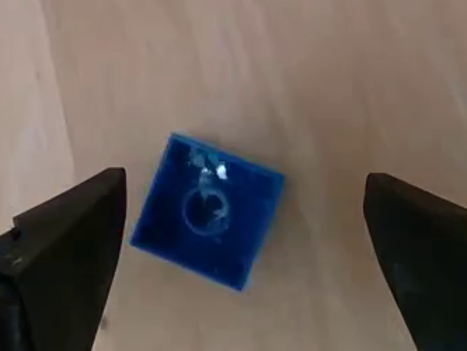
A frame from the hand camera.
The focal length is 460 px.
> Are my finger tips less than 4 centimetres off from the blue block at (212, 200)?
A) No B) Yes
B
